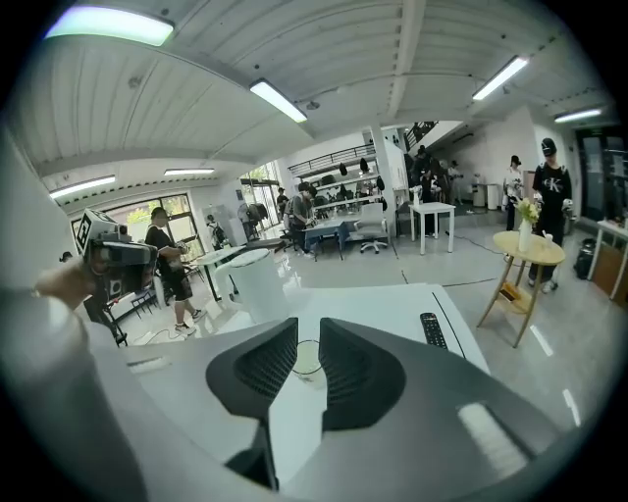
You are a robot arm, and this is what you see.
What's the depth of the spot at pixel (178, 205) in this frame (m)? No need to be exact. approx. 3.79 m
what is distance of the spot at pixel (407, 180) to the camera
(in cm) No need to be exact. approx. 435 cm
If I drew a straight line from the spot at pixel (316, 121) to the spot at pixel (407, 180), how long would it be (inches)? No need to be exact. approx. 144 in
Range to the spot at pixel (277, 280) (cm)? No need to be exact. approx. 47 cm
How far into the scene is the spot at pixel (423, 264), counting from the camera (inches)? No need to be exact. approx. 74 in
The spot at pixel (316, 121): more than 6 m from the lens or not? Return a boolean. false
